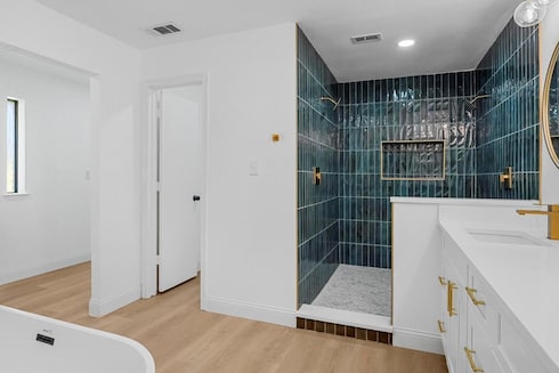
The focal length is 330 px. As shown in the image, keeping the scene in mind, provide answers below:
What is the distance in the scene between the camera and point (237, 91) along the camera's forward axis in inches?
109

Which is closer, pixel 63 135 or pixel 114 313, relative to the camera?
pixel 114 313

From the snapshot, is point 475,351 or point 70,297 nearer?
point 475,351

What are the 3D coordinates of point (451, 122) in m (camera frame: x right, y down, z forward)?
(2.06, -0.77, 3.95)

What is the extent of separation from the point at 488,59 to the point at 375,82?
1320 millimetres

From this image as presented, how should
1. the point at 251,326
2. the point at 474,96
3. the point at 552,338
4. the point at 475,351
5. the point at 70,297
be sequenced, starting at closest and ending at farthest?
the point at 552,338, the point at 475,351, the point at 251,326, the point at 70,297, the point at 474,96

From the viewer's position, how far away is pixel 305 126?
111 inches

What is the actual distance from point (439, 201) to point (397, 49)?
1.74 metres

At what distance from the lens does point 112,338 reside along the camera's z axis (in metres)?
1.41

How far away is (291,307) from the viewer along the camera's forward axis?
8.74 feet

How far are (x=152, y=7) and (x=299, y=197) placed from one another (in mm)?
1820

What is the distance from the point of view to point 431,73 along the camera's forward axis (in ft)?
13.0

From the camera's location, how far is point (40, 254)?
3890 mm

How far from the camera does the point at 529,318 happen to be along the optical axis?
730 millimetres

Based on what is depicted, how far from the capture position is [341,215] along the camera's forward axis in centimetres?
449

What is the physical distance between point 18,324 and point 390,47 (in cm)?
343

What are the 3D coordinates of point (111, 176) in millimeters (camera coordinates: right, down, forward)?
(-1490, -95, 2885)

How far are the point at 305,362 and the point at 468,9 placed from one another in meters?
2.72

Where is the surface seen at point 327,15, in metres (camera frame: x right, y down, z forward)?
(0.37, -1.32, 2.48)

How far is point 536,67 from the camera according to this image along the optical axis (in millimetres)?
2052

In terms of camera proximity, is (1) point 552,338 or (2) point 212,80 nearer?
(1) point 552,338

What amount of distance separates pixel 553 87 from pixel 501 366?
1.67 m

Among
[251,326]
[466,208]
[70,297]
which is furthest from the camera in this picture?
[70,297]
